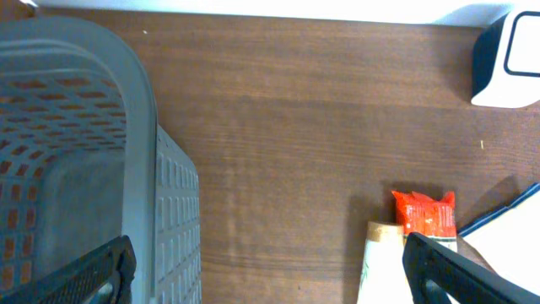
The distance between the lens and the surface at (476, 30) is 18.4in.
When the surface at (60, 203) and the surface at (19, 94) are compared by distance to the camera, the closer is the surface at (19, 94).
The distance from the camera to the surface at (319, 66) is 18.2in.
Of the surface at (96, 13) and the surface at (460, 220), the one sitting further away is the surface at (96, 13).
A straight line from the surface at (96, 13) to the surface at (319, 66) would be 16.1in long.
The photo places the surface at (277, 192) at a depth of 16.9in.
